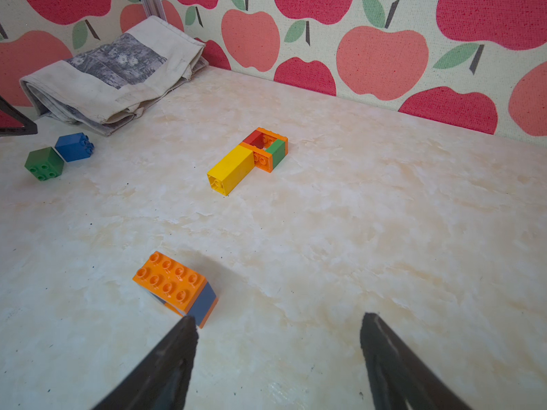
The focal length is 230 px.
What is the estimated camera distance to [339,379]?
219mm

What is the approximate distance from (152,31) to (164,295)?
67.2cm

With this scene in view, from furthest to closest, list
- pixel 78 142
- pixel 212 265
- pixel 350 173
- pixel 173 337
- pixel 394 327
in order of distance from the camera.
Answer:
pixel 78 142
pixel 350 173
pixel 212 265
pixel 394 327
pixel 173 337

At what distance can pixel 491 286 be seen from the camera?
0.264 metres

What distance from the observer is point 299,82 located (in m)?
0.588

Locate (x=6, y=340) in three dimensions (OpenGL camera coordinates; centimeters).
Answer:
(-28.0, -13.3, -25.0)

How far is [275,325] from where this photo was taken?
0.816ft

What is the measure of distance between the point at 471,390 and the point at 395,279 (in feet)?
0.341

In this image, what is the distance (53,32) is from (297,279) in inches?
29.30

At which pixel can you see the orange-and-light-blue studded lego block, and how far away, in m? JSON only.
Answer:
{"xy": [173, 284], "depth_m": 0.218}

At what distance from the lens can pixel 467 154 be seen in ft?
1.333

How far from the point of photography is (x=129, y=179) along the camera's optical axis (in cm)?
39.4

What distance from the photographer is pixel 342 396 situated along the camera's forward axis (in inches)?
8.32

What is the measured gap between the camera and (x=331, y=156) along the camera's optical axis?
41.4cm

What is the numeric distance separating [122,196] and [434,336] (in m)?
0.450

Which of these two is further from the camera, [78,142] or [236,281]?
[78,142]

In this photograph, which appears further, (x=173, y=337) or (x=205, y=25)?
(x=205, y=25)

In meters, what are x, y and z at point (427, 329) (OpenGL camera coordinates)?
(0.161, -0.121, -0.241)
